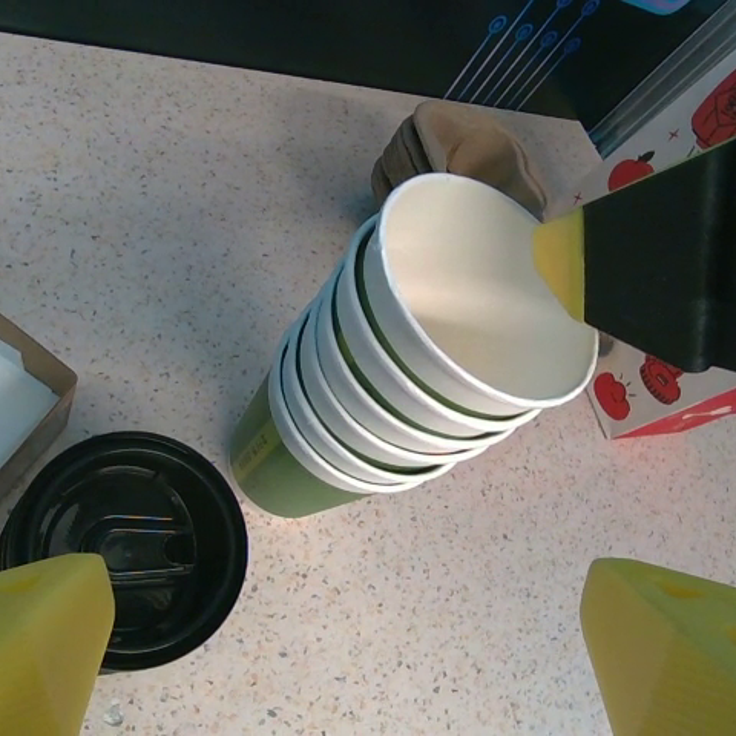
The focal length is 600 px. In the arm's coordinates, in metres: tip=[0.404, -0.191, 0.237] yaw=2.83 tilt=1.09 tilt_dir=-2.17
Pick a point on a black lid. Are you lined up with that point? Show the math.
Black lid: pixel (131, 497)
Spot straight below the gripper: (141, 662)
Gap right in the image ~ -0.014 m
Gap up in the image ~ 0.063 m
Image right, in the arm's axes = (cos(yaw), sin(yaw)) = (cos(2.83), sin(2.83)) = (-0.952, 0.307)
Image up, in the arm's axes = (-sin(yaw), cos(yaw)) = (-0.307, -0.952)
Move = gap right * image right + gap up * image up = -0.014 * (-0.952, 0.307) + 0.063 * (-0.307, -0.952) = (-0.006, -0.064) m
Goal = tip + move = (0.404, -0.191) + (-0.006, -0.064) = (0.398, -0.255) m
Length of the move = sqrt((-0.006)**2 + (-0.064)**2) = 0.064 m
Lined up (within 0.02 m)? 0.064 >= 0.02, so no
